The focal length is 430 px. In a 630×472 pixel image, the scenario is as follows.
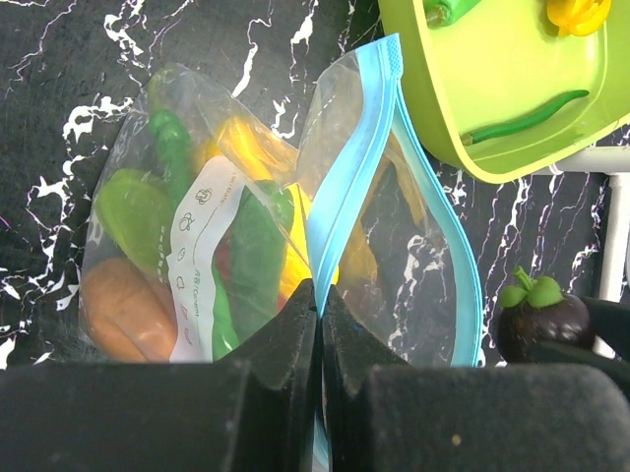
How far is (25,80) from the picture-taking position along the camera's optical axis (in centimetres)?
28.7

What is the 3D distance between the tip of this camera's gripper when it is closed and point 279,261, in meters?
0.041

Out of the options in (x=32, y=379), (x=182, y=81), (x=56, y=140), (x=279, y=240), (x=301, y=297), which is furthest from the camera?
(x=182, y=81)

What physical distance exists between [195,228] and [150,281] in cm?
9.0

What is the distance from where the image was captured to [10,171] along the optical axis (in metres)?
0.290

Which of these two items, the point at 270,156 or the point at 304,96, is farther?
the point at 304,96

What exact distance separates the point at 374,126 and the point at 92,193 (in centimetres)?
24.8

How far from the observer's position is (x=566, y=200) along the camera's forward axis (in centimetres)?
54.8

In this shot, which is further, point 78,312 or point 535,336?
point 78,312

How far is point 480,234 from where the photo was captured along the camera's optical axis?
0.488 m

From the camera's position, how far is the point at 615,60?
1.677 feet

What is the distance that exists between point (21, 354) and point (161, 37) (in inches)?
9.95

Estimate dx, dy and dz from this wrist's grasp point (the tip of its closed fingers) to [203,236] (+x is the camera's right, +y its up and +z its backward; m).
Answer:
(-0.056, 0.019, -0.060)

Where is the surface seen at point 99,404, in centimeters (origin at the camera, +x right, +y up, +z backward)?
(-1.6, -1.3, -3.2)

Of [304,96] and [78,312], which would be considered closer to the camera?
[78,312]

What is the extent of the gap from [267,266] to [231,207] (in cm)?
3.6

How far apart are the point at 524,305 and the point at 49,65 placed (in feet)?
1.183

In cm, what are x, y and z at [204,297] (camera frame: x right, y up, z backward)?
(-5.3, -3.0, -20.7)

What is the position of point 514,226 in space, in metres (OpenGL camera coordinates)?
(0.243, 0.011, -0.511)

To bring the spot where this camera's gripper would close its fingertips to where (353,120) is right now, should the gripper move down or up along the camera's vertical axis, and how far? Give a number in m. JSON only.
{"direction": "up", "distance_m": 0.062}

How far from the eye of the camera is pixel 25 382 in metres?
0.033

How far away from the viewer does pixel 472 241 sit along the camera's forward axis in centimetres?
48.4

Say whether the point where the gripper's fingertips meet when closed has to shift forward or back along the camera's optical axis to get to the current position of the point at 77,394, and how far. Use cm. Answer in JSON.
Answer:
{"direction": "back", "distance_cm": 11.7}

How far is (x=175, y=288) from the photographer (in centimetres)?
21.9

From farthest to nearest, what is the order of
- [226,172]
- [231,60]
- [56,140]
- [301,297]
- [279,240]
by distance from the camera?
1. [231,60]
2. [56,140]
3. [226,172]
4. [279,240]
5. [301,297]

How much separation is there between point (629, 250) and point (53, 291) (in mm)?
729

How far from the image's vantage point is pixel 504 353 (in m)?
0.288
